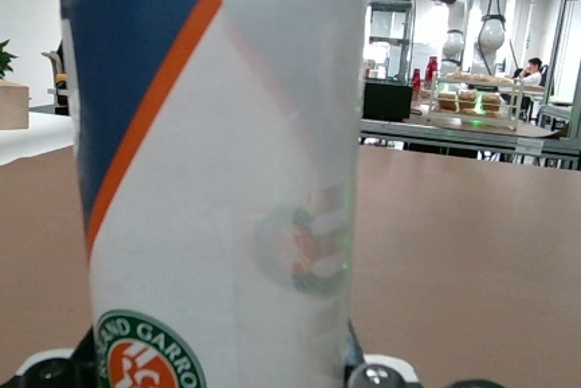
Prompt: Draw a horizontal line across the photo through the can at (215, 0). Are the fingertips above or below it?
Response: In the photo, the fingertips are below the can at (215, 0).

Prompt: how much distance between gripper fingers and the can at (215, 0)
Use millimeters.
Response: I'd put it at 116 mm.

